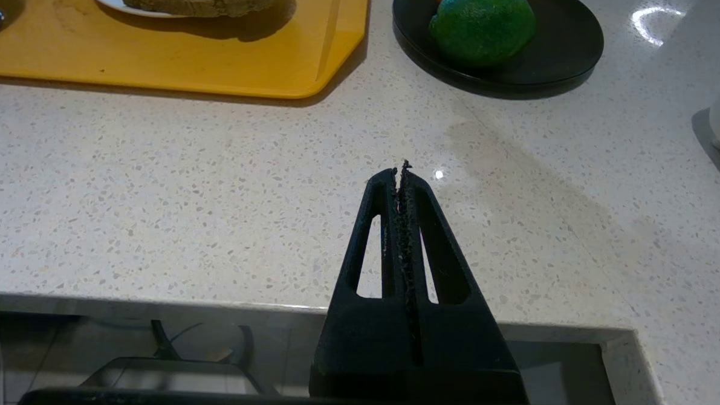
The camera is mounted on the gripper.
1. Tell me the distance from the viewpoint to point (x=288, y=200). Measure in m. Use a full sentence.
The z-distance from the camera to point (x=288, y=200) is 0.27 meters.
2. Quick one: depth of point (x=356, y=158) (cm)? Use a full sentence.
The camera is separated from point (x=356, y=158) by 29 centimeters.
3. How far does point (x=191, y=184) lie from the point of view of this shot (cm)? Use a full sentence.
The camera sees point (x=191, y=184) at a depth of 27 centimeters.
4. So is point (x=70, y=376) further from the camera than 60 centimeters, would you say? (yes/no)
Yes
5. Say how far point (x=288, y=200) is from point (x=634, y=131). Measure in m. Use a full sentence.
The Euclidean distance from point (x=288, y=200) to point (x=634, y=131) measures 0.30 meters.
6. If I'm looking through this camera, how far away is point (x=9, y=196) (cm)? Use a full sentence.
From where the picture was taken, point (x=9, y=196) is about 26 centimeters away.
